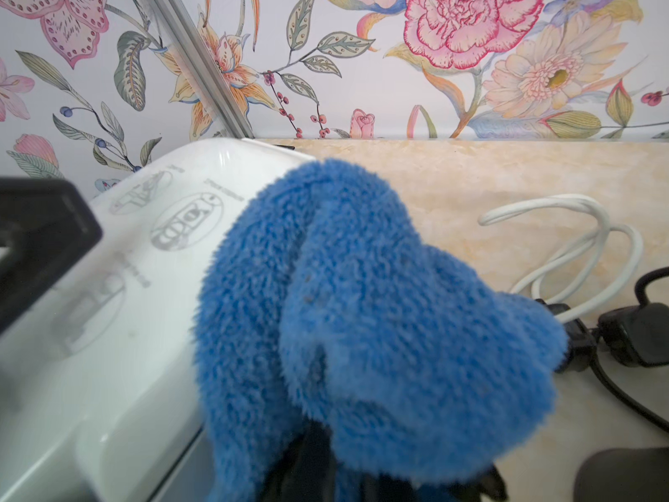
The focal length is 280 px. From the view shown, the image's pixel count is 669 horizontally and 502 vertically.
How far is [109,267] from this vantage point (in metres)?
0.097

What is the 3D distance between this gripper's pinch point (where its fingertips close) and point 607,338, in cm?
24.4

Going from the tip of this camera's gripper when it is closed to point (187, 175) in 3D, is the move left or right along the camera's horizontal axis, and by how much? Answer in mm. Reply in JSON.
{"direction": "left", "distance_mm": 70}

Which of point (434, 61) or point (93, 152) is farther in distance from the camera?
point (93, 152)

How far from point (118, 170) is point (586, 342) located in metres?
0.593

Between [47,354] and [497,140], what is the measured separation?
1.645ft

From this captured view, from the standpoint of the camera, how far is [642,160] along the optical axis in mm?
311

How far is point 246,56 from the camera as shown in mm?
466

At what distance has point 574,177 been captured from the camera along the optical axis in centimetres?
32.4

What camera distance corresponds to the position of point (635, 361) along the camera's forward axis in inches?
7.81

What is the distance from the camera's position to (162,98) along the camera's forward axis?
46.9 cm

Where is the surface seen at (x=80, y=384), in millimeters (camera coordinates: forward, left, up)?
(69, 59, -29)

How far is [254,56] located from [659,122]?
578 millimetres

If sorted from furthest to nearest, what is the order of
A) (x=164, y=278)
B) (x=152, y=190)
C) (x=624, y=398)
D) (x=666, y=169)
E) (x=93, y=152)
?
(x=93, y=152) → (x=666, y=169) → (x=624, y=398) → (x=152, y=190) → (x=164, y=278)

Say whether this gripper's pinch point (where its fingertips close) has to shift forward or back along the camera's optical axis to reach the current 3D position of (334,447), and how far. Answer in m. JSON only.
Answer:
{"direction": "back", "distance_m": 0.039}

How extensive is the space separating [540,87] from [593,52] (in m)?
0.055

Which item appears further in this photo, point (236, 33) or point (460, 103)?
point (236, 33)

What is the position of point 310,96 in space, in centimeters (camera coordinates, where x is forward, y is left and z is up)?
(47.9, 4.1, 25.0)

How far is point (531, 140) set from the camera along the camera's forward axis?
40.6 centimetres

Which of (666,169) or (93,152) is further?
(93,152)

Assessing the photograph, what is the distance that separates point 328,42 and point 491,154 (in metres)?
0.278

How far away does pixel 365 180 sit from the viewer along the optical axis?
2.59 inches

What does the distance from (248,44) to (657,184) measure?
0.572 metres

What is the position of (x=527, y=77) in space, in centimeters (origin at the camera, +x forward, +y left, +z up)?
(34.3, -24.9, 20.8)

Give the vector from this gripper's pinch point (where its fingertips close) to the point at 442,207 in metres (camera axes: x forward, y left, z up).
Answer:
(0.259, -0.135, 0.100)

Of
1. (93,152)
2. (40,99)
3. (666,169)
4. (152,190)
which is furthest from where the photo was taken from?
(93,152)

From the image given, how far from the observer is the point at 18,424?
67 millimetres
